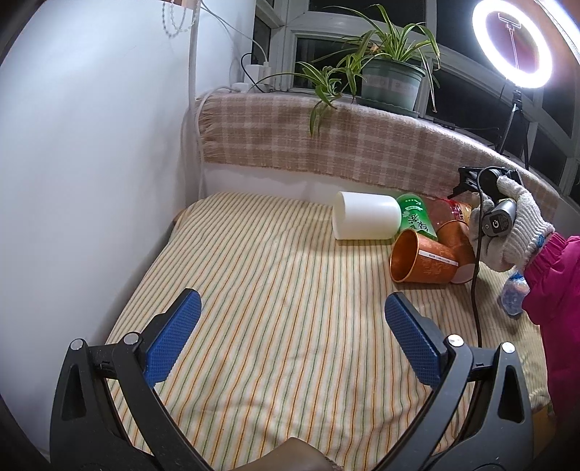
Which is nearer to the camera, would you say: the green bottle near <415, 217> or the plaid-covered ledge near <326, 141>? The nearer one is the green bottle.
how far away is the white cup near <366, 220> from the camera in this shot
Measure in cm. About 30.6 centimeters from the camera.
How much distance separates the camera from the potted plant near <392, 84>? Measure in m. Maybe 0.353 meters.
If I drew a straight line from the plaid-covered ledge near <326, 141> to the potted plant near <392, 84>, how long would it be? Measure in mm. Estimated: 208 millimeters.
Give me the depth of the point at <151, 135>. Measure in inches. That's 11.0 inches.
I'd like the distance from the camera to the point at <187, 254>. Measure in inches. 11.5 inches.
